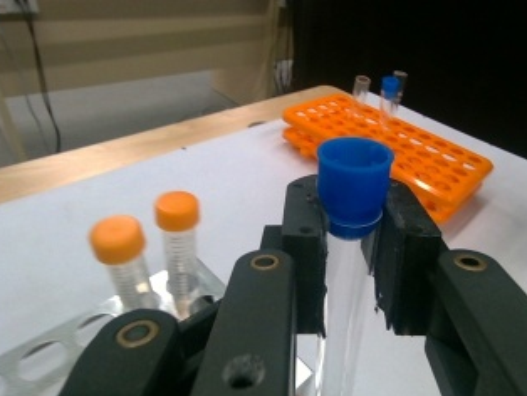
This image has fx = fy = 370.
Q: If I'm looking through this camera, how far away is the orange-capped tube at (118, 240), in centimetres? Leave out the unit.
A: 15.4
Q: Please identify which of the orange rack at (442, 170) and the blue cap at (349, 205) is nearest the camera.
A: blue cap
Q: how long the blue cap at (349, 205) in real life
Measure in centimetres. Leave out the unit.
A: 2.7
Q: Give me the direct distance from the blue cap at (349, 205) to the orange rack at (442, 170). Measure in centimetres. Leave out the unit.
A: 33.8
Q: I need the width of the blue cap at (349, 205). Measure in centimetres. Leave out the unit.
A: 1.8
